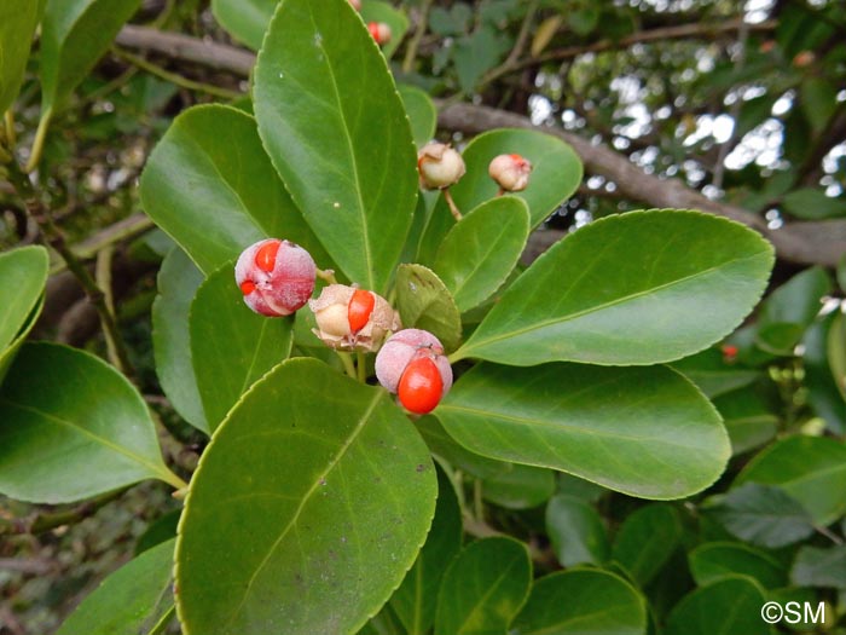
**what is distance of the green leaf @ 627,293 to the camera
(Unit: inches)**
5.1 inches

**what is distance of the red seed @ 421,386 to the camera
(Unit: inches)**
4.5 inches

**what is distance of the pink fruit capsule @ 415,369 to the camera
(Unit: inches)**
4.6 inches

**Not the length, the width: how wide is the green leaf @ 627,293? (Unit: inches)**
0.8 inches

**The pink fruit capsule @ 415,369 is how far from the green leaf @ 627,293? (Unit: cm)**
3.3 centimeters

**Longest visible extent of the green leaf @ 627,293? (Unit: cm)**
4.5 centimeters

